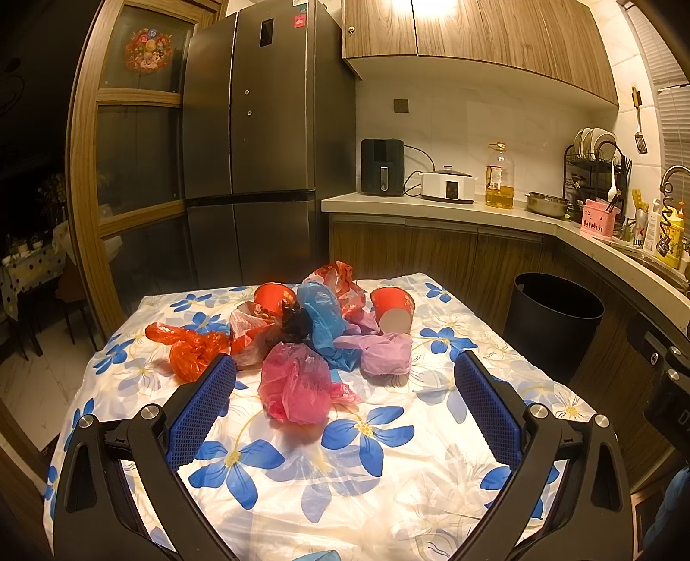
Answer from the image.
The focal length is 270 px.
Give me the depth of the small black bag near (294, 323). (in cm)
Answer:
33.5 centimeters
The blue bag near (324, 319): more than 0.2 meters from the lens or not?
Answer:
Yes
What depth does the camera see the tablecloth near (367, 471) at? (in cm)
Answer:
21.1 centimeters
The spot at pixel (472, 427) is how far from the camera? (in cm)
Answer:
25.4 centimeters
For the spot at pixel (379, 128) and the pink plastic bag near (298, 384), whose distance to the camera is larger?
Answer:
The spot at pixel (379, 128)
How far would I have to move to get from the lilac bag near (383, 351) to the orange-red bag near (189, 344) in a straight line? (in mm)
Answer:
257 millimeters
